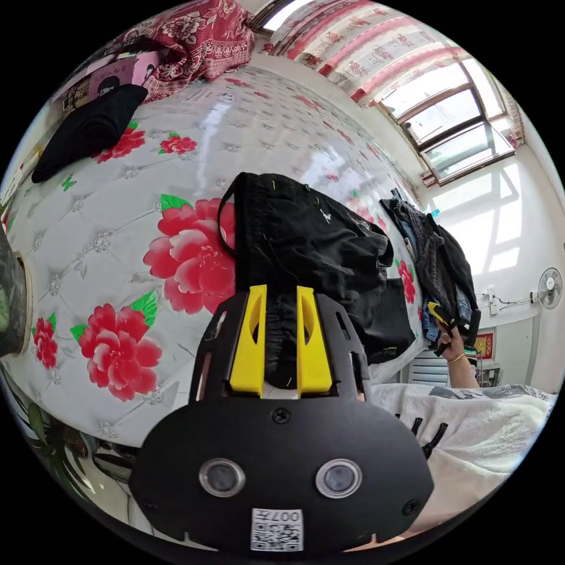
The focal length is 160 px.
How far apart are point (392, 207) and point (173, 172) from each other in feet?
3.20

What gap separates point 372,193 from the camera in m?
0.66

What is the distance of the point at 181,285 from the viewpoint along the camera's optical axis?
0.20 meters

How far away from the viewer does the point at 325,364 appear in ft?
0.22

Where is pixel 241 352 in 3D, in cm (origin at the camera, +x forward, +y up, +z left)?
(7.3, -3.1, 2.1)

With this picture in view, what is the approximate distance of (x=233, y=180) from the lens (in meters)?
0.28

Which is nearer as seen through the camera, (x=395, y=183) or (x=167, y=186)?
(x=167, y=186)

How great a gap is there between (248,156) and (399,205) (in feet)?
2.78

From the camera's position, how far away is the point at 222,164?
10.61 inches

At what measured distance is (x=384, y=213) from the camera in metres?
0.67

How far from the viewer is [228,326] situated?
0.08m

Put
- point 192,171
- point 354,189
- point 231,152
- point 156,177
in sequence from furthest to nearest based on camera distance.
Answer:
1. point 354,189
2. point 231,152
3. point 192,171
4. point 156,177

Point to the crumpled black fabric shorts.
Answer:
(312, 247)

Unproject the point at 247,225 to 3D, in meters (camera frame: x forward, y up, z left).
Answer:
(0.255, 0.102, 0.064)

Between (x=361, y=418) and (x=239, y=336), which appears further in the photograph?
(x=239, y=336)

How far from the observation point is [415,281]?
680mm

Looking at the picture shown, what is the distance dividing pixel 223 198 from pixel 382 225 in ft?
2.04

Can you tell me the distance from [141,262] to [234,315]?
0.642ft
